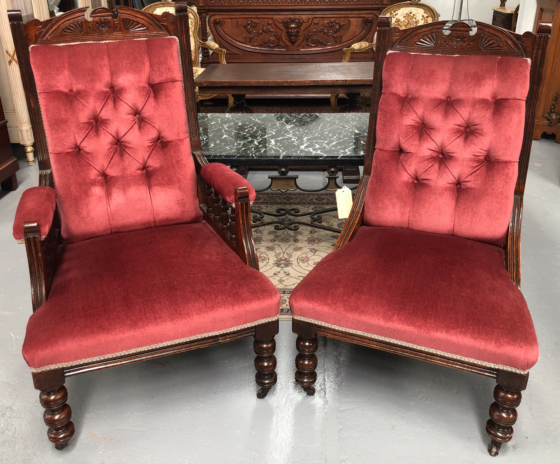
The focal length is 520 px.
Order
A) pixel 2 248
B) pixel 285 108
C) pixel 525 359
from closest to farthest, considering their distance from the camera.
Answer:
1. pixel 525 359
2. pixel 2 248
3. pixel 285 108

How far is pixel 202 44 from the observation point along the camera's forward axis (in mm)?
4801

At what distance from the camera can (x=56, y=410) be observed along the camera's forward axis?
4.90 ft

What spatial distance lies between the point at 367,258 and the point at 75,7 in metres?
4.05

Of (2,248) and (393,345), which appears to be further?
(2,248)

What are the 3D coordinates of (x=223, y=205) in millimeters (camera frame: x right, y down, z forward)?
(-208, -95, 1919)

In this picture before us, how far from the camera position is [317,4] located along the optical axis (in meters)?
5.49

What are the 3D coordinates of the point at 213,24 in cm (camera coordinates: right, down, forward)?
(-72, -223, 562)

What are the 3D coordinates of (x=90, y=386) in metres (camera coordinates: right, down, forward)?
(-0.66, 0.54, 1.83)

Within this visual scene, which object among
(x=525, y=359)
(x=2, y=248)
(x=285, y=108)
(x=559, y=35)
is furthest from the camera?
(x=285, y=108)

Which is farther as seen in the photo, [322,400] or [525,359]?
[322,400]

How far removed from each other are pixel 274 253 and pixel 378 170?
34.4 inches

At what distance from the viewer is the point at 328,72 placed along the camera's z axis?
3531 millimetres

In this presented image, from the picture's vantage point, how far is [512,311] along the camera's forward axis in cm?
147

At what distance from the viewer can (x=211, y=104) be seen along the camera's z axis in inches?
221

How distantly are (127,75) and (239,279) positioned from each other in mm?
855

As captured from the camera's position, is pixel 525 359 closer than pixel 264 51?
Yes

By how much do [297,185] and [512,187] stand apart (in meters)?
1.58

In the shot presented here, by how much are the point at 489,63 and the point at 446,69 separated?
140 mm

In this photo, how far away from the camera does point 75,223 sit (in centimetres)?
185

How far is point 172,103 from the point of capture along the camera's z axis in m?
1.92

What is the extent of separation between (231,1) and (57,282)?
15.3ft

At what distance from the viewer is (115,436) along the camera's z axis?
163 cm
